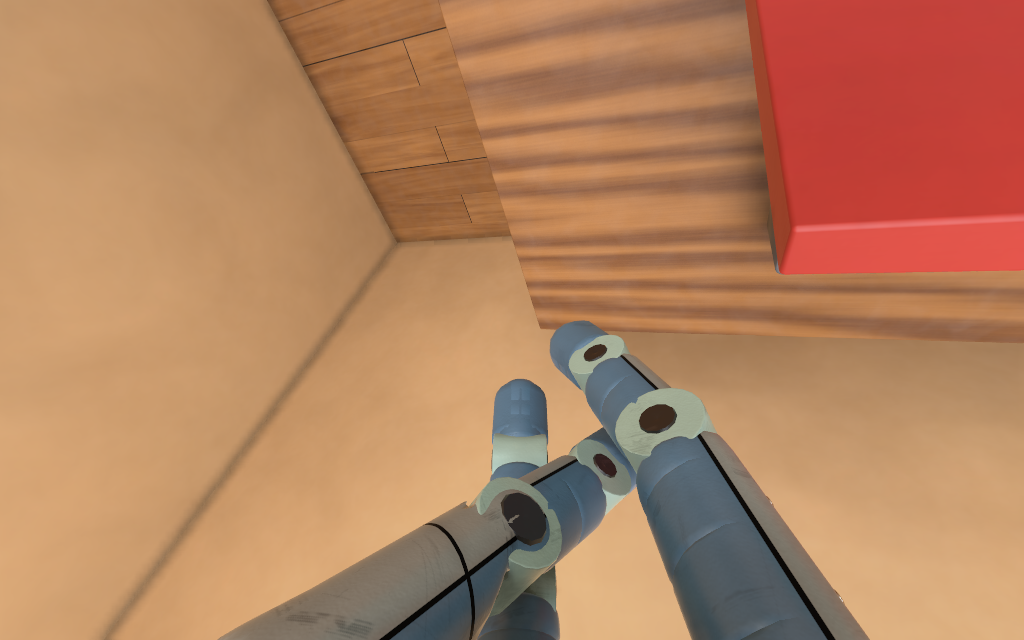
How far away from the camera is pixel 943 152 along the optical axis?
0.141m

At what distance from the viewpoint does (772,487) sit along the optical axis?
0.825 metres

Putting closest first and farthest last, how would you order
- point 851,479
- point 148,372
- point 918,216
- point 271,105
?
point 918,216
point 851,479
point 148,372
point 271,105

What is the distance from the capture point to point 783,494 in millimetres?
812

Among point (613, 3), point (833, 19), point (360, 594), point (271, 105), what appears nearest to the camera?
point (360, 594)

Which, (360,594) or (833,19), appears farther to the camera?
(833,19)

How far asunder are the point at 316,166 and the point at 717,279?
1396mm

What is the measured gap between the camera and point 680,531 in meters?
0.062

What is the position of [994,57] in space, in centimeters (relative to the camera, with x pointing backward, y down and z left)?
(-15.7, -9.7, -17.8)

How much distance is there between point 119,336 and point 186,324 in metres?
0.144

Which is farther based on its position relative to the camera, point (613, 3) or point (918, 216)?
point (613, 3)

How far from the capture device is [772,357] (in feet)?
3.352

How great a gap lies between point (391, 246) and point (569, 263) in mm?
1381

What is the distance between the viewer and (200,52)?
44.32 inches

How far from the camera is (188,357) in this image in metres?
1.113

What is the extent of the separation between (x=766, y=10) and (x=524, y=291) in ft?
4.004

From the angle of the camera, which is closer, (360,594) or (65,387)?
(360,594)

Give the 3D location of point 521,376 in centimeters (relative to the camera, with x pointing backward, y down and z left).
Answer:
(-118.1, 15.7, -2.6)

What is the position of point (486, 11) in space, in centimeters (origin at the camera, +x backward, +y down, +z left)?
(-44.5, -32.2, 2.7)

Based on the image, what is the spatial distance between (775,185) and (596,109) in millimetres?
366

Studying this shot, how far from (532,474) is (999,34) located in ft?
0.793

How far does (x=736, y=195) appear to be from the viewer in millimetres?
512

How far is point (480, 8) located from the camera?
1.458 ft
